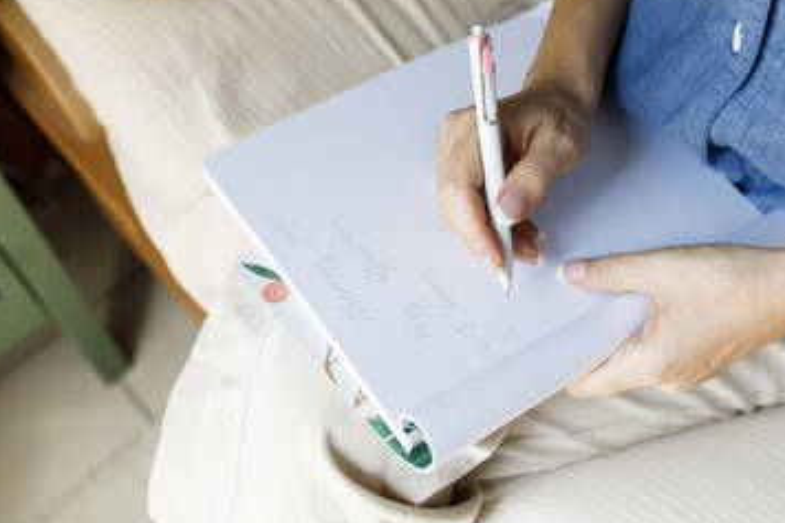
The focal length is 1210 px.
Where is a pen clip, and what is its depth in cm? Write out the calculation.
Location: (488, 80)
Edge pixels: (484, 34), (492, 124)
Size in pixels = √((492 − 484)² + (124 − 34)²) = 90 px
Real size ≈ 4.1 cm
Distance = focal length × real size ÷ size in pixels = 1210 × 4.1 ÷ 90 = 55.1 cm
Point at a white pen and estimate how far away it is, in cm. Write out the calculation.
Location: (490, 144)
Edge pixels: (477, 25), (508, 294)
Size in pixels = √((508 − 477)² + (294 − 25)²) = 271 px
Real size ≈ 12.2 cm
Distance = focal length × real size ÷ size in pixels = 1210 × 12.2 ÷ 271 = 54.5 cm
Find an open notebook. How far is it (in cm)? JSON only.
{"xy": [426, 279], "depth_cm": 60.0}
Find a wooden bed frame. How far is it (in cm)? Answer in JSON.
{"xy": [49, 98], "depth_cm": 86.4}
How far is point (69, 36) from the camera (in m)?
0.775
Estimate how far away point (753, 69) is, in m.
0.617
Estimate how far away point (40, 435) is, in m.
1.062
